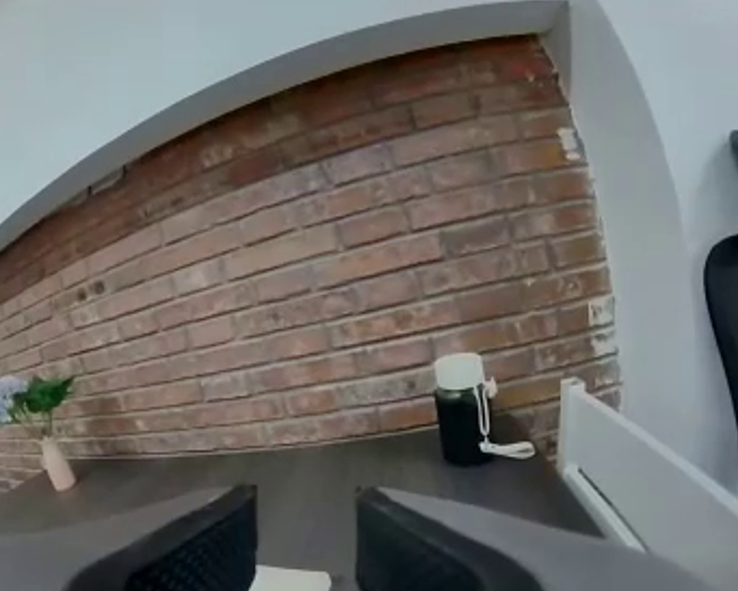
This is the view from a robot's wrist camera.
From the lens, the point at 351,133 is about 23 inches away.
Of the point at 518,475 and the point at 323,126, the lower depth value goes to the point at 518,475.
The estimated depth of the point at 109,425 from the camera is 25 inches.
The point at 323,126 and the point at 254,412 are 23 inches apart.
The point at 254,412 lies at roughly 24 inches from the camera.
